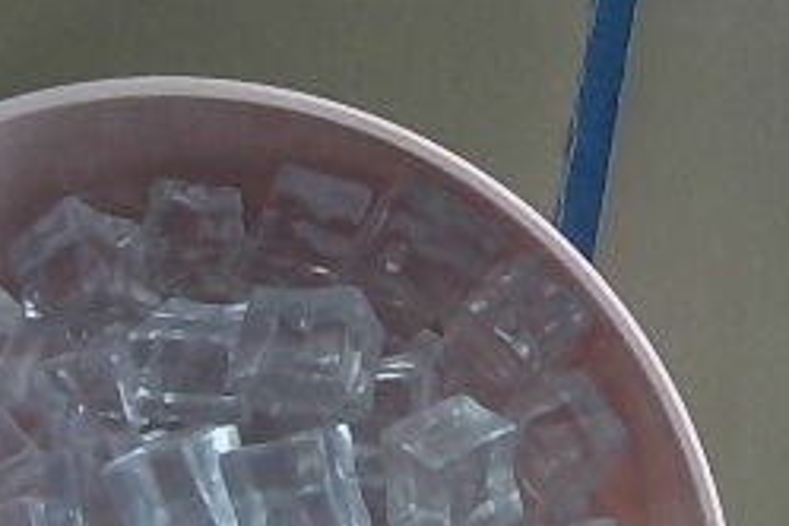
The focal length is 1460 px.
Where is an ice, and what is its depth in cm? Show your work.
Location: (451, 492)
Edges: (386, 479), (513, 468)
Apparent size = √((513 − 386)² + (479 − 468)²) = 127 px
Actual size ≈ 2.6 cm
Distance = focal length × actual size / apparent size = 1460 × 2.6 / 127 = 29.9 cm
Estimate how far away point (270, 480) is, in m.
0.293
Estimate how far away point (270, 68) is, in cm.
35.5
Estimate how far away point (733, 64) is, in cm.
35.2
